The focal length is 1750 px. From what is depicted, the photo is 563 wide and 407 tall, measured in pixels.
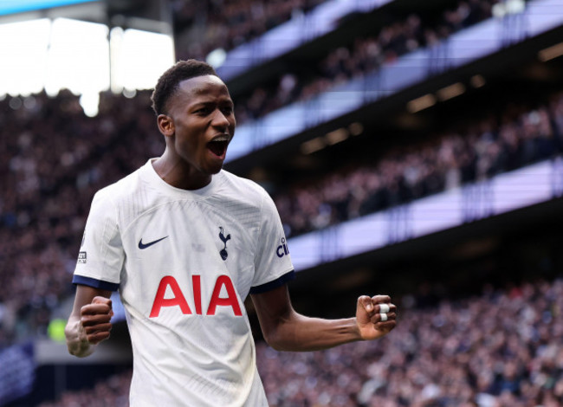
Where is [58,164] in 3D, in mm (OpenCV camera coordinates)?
(-7900, -1365, 62027)

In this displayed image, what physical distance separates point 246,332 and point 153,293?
1.40 feet

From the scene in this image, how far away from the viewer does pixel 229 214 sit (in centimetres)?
698

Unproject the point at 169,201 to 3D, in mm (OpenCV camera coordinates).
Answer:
(-438, -8, 6846)

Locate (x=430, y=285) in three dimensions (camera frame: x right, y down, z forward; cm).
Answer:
(344, 189, 4052)

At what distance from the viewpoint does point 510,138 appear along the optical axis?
3356 cm

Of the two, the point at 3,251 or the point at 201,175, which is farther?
the point at 3,251

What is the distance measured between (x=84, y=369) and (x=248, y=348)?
47.8m

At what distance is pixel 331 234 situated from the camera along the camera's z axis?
4150 centimetres

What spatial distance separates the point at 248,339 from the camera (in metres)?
6.86

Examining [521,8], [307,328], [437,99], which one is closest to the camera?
[307,328]

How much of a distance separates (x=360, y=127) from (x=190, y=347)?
41.8 metres

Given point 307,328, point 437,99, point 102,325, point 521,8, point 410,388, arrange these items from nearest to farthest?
point 102,325 < point 307,328 < point 410,388 < point 521,8 < point 437,99

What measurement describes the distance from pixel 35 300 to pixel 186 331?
44.5m

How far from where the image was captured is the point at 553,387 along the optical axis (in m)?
23.0

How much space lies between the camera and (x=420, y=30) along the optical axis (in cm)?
4383

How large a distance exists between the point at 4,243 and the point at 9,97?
14.9 m

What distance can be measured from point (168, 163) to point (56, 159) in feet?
185

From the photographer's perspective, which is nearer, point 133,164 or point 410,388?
point 410,388

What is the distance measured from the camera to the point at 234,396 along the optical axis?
659 centimetres

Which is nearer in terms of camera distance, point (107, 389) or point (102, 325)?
point (102, 325)

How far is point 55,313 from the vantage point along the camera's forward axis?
5035 centimetres

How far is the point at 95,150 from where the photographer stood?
206 feet
